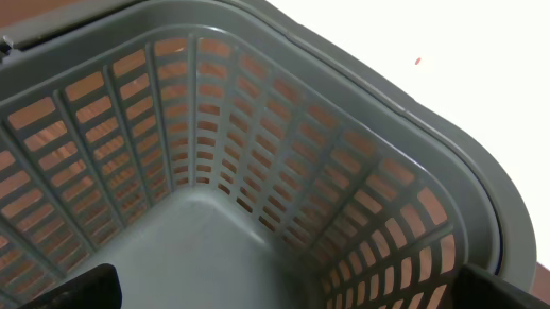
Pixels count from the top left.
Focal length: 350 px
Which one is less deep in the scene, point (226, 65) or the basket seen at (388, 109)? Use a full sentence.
Checking point (226, 65) against the basket seen at (388, 109), the one with less depth is the basket seen at (388, 109).
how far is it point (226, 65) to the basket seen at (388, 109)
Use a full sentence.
As the crow flies, point (226, 65) to the basket seen at (388, 109) is 12.2 centimeters.
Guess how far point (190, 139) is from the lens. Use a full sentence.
Point (190, 139) has a depth from the camera of 33.1 centimeters.
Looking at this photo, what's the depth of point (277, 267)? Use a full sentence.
In camera coordinates, point (277, 267) has a depth of 37.3 centimeters.
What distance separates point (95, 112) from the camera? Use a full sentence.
Point (95, 112) lies at roughly 24.1 centimeters from the camera.
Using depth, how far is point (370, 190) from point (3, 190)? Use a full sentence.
Between point (370, 190) and point (3, 190), the distance is 23.5 centimeters.
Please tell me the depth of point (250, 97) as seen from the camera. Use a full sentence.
From the viewpoint of this photo, point (250, 97) is 26.4 centimeters away.
